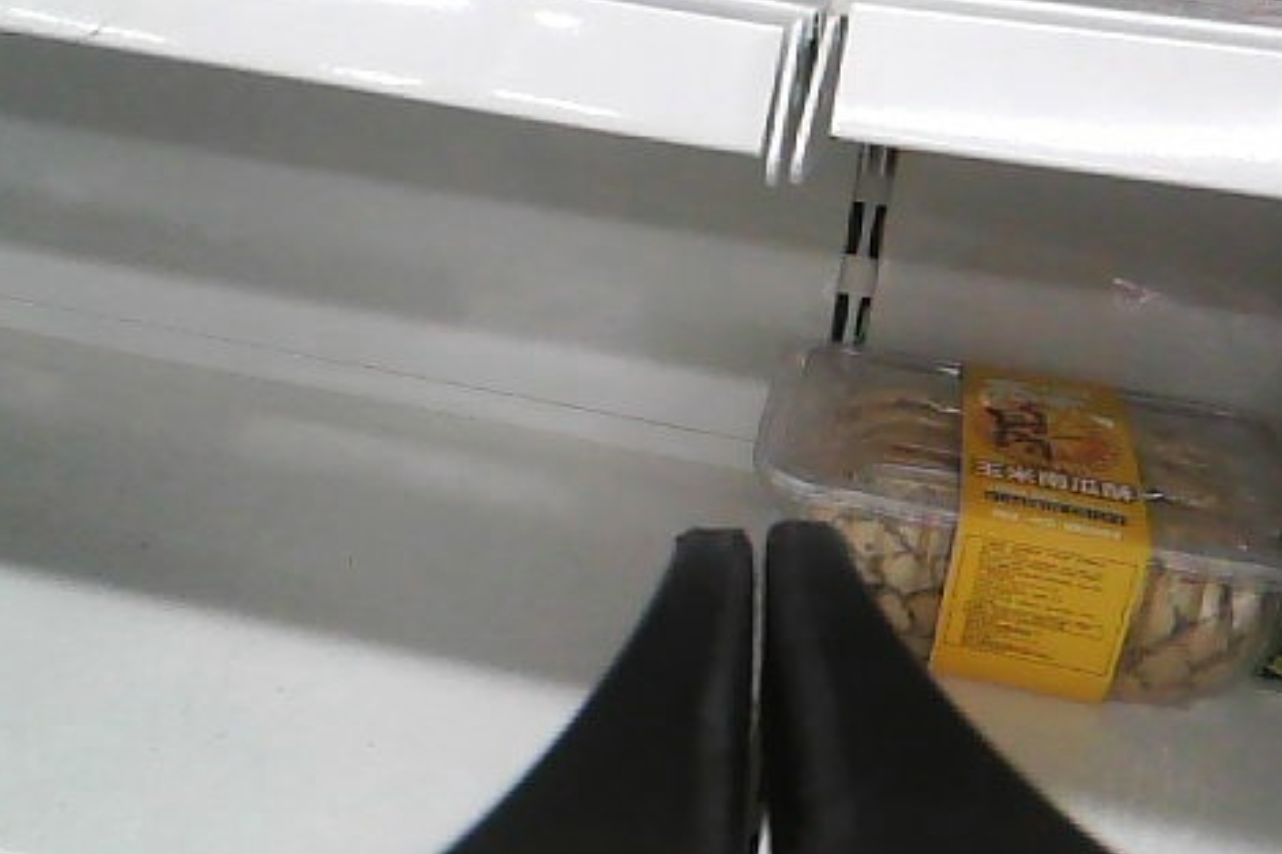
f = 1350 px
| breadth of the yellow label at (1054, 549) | 7 centimeters |
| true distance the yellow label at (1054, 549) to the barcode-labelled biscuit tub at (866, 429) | 10 centimeters |
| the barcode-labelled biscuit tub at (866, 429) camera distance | 59 centimeters |
